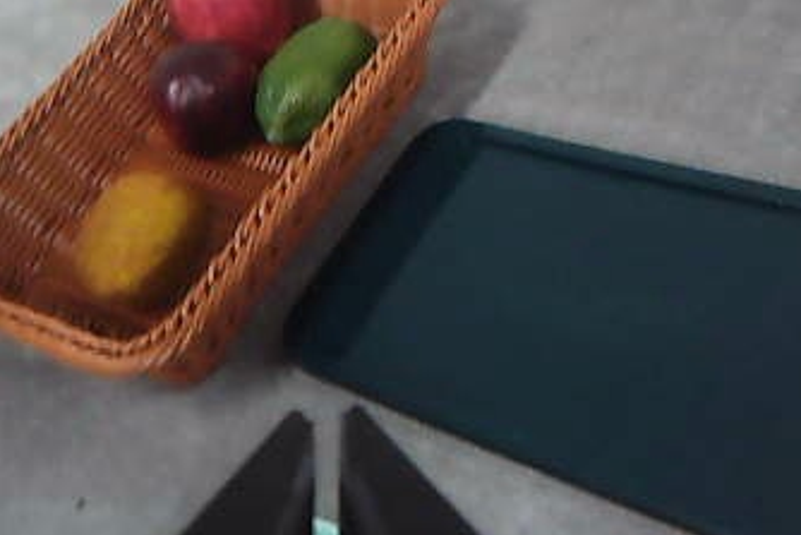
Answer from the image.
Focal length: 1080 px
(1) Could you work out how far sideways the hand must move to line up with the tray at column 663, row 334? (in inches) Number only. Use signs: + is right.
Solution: 5.5
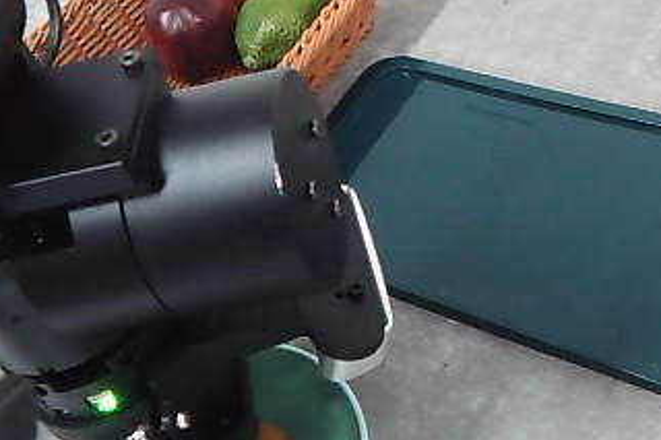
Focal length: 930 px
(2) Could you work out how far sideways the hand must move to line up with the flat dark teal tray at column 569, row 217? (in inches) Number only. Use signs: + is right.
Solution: 3.9
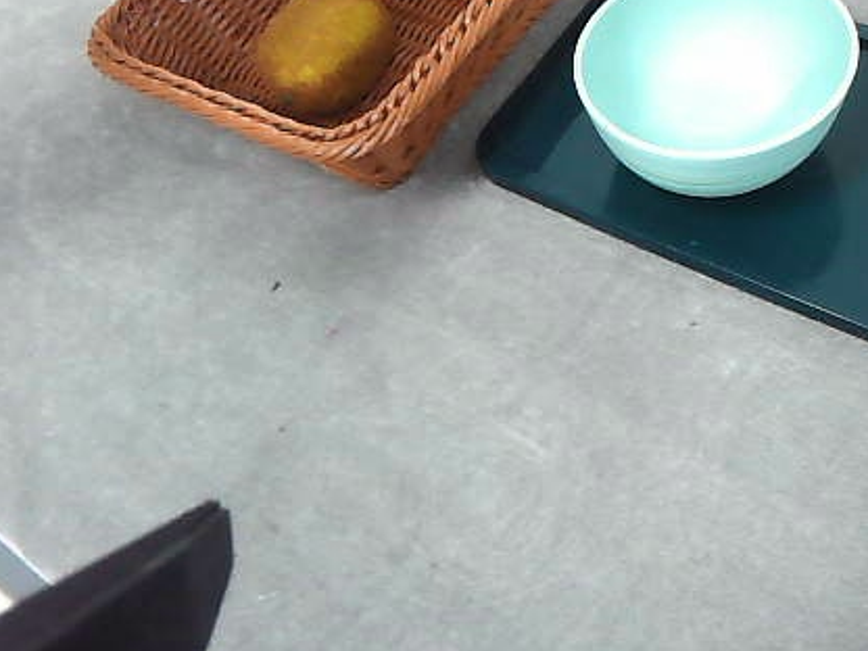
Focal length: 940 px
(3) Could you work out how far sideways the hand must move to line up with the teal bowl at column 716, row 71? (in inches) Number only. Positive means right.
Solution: 2.6
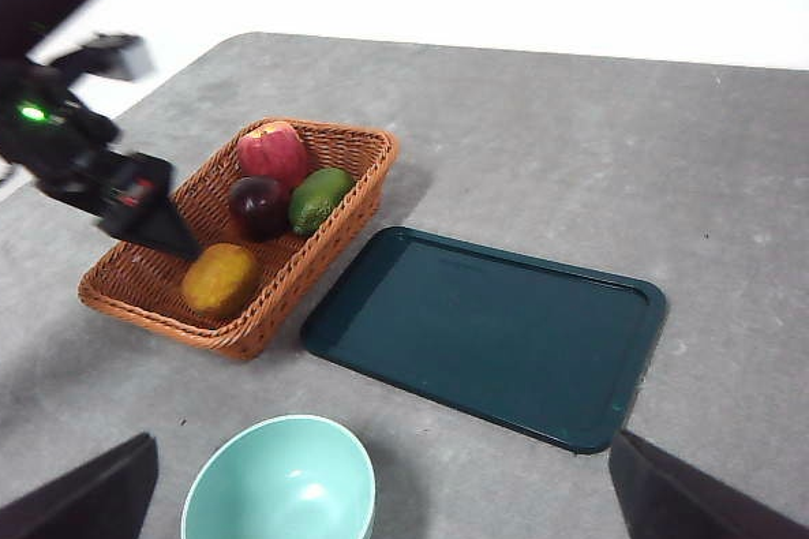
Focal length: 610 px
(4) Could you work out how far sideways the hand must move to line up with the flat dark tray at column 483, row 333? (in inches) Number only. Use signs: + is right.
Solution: 3.1
